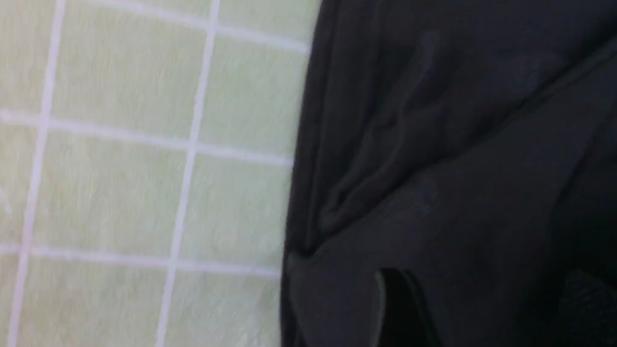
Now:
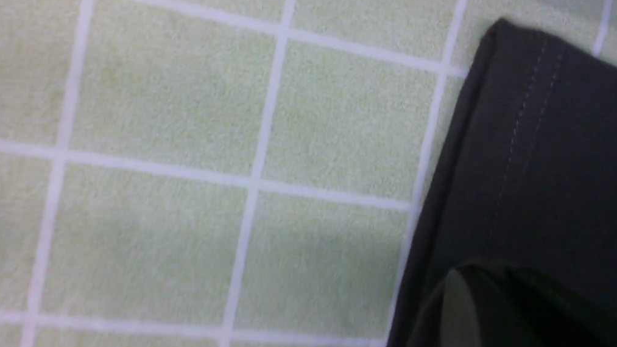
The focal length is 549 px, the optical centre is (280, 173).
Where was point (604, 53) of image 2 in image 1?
out of view
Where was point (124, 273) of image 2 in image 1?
out of view
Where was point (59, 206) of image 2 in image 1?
out of view
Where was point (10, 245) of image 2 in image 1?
out of view
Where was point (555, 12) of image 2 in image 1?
out of view
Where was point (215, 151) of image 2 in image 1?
out of view
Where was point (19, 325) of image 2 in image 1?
out of view
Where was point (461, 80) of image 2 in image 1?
out of view
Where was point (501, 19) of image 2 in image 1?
out of view
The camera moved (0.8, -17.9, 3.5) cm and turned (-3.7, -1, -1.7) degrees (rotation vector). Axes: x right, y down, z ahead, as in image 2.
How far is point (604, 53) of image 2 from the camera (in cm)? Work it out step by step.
In image 1: out of view, so can't triangulate
Depth by eye ~ 16.6 cm
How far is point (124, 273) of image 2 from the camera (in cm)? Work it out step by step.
In image 1: out of view, so can't triangulate
Depth by eye ~ 13.4 cm
